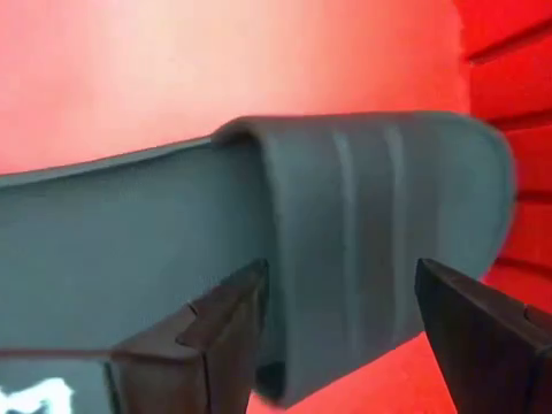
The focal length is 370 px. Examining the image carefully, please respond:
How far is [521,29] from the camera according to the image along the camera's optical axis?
5.18 inches

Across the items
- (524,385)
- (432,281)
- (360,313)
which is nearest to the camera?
(524,385)

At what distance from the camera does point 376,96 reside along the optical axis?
152 millimetres

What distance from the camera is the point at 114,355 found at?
37mm

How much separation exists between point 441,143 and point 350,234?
4.8cm

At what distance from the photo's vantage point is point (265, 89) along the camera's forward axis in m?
0.14

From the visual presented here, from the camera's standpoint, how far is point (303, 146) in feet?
0.35

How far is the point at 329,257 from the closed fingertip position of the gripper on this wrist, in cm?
0.6

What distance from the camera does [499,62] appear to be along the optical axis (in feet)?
0.47

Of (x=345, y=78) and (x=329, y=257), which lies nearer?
(x=329, y=257)

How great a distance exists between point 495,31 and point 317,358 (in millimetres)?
142

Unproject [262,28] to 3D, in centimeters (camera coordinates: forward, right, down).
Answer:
(14.0, -0.5, -6.7)

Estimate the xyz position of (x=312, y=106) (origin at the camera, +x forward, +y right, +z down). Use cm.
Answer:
(14.6, 1.5, -4.0)

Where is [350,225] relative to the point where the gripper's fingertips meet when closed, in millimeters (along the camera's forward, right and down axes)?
(5, 4, -13)

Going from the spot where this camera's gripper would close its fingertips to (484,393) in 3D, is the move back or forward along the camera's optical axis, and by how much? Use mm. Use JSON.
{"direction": "back", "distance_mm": 40}

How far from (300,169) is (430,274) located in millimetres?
44

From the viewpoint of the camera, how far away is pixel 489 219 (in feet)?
0.46

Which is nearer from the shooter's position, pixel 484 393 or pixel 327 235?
pixel 484 393

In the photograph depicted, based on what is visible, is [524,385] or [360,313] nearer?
[524,385]

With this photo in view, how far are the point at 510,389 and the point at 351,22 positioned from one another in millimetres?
137

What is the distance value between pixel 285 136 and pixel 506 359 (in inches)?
2.90

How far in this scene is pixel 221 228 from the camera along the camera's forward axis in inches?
5.44

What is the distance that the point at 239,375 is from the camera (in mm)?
77

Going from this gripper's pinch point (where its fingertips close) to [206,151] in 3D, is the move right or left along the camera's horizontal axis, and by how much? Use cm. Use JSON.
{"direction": "left", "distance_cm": 4.4}

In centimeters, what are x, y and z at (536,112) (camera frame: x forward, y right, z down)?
(13.1, 9.8, -3.6)

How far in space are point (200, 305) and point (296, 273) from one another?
0.125 ft

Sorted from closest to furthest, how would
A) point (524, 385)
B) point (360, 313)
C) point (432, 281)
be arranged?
point (524, 385)
point (432, 281)
point (360, 313)
